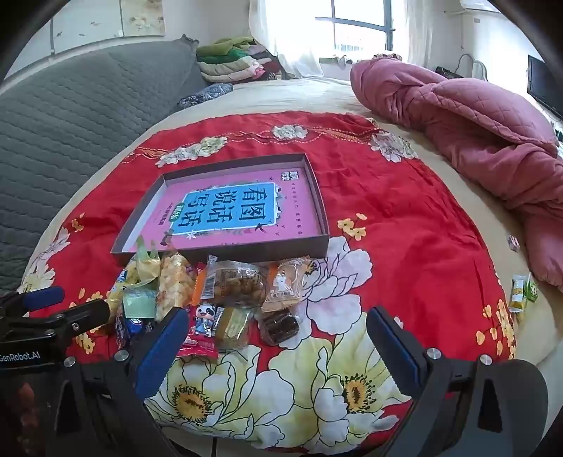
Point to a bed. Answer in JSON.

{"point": [317, 95]}

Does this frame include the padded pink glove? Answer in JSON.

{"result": false}

